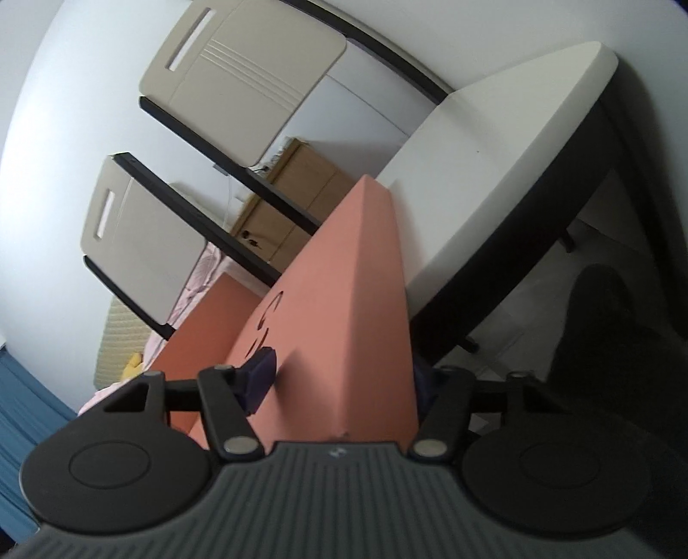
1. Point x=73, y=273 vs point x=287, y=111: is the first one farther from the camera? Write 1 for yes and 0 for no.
1
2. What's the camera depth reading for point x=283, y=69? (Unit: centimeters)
45.8
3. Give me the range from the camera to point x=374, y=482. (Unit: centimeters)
4.7
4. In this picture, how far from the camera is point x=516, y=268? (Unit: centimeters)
16.6
